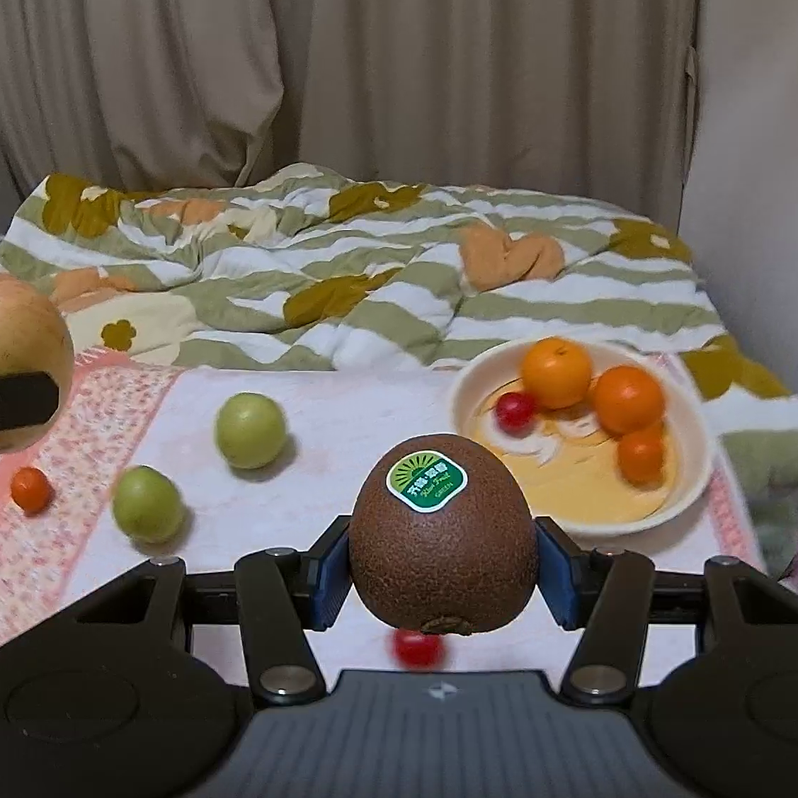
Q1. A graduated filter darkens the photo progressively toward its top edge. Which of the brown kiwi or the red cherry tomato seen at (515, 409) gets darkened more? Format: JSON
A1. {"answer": "the red cherry tomato"}

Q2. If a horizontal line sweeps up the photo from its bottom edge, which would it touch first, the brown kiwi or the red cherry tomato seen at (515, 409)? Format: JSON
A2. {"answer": "the brown kiwi"}

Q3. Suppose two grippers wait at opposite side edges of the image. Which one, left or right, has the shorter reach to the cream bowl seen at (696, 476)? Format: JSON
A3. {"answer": "right"}

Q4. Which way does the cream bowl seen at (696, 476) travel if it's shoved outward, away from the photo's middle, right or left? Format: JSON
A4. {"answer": "right"}

